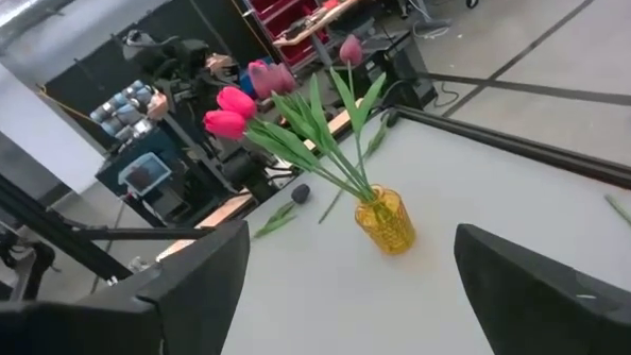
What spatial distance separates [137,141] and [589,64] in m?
2.96

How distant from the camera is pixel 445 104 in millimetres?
2377

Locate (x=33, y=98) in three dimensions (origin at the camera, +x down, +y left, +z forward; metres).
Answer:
(-0.985, 3.505, 4.287)

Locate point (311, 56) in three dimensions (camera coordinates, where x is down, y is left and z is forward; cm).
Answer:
(-157.4, 4.6, 446.1)

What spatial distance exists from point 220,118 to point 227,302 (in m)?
0.36

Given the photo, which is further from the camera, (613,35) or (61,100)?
(61,100)

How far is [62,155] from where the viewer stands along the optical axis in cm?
459.8

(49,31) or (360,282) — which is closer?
(360,282)

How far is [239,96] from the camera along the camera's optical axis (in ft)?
1.42

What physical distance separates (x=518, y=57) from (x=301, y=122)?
2465 millimetres

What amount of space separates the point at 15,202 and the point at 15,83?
4.86 metres

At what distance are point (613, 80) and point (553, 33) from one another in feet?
2.62

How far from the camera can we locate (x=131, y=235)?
73.0 centimetres

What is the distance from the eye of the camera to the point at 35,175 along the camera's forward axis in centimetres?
458.5

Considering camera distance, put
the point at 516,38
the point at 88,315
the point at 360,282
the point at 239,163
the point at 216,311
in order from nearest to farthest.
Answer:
1. the point at 88,315
2. the point at 216,311
3. the point at 360,282
4. the point at 239,163
5. the point at 516,38

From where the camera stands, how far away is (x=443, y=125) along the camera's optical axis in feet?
2.21

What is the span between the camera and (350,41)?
50.2 cm

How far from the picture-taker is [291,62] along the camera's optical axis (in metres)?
4.44

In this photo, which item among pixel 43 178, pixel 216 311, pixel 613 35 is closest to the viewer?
pixel 216 311

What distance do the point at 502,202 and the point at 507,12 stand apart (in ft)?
10.54

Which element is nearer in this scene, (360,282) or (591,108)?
(360,282)

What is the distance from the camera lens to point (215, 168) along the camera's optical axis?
2.95 m

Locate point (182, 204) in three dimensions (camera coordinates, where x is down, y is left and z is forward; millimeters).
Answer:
(230, 1135, 2945)
